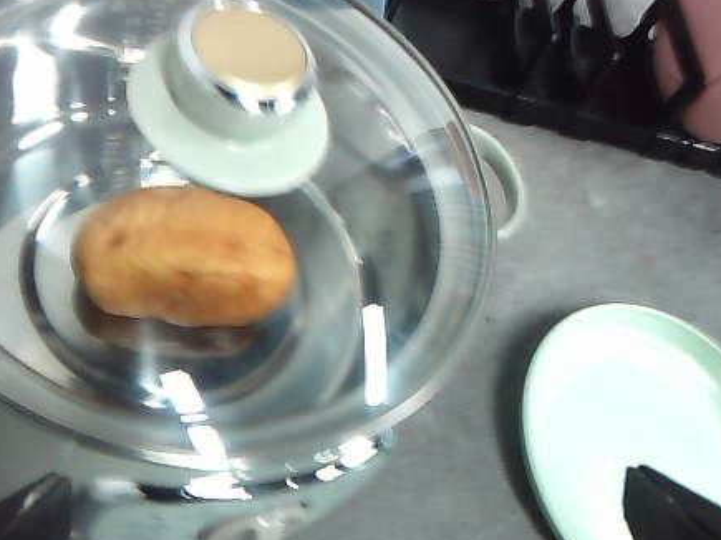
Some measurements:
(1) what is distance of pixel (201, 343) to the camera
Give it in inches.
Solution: Roughly 14.2 inches.
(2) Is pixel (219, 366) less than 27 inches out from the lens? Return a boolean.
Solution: True
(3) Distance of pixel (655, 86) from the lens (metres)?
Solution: Roughly 0.632 metres.
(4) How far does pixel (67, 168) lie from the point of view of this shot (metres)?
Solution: Roughly 0.370 metres.
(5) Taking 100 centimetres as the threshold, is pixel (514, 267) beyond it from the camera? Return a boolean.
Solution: False
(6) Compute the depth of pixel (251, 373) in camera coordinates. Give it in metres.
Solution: Roughly 0.367 metres.
